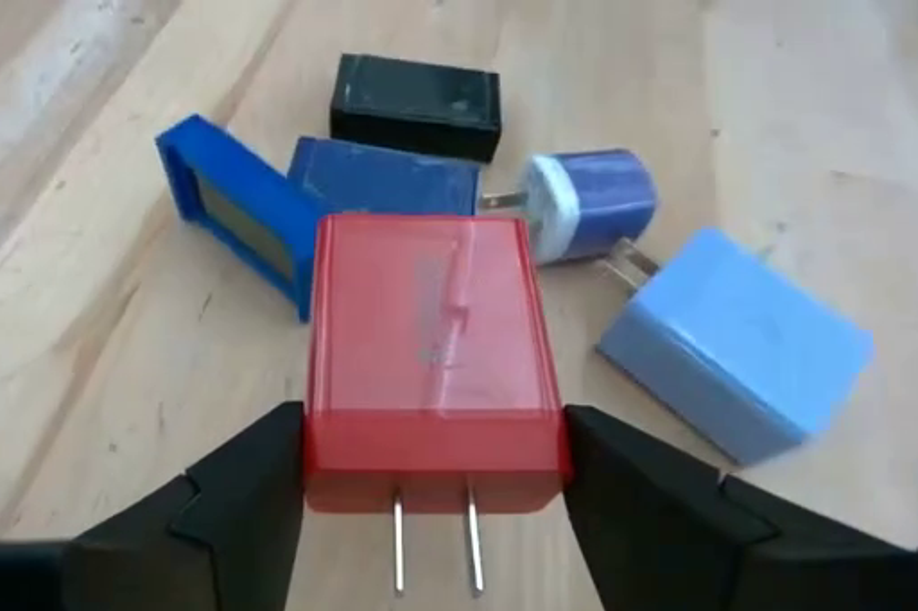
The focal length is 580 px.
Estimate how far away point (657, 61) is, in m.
0.260
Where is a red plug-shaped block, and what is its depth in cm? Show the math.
Location: (436, 359)
Edge pixels: (306, 402), (560, 407)
Size in pixels = sqrt((560 - 306)^2 + (407 - 402)^2) = 254 px
Physical size ≈ 4.3 cm
Depth = focal length * physical size / size in pixels = 580 * 4.3 / 254 = 9.8 cm
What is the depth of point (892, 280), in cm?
20.4
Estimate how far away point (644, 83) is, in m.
0.251
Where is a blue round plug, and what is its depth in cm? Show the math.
Location: (585, 197)
Edge pixels: (522, 211), (656, 201)
Size in pixels = sqrt((656 - 522)^2 + (211 - 201)^2) = 134 px
Physical size ≈ 4.0 cm
Depth = focal length * physical size / size in pixels = 580 * 4.0 / 134 = 17.3 cm
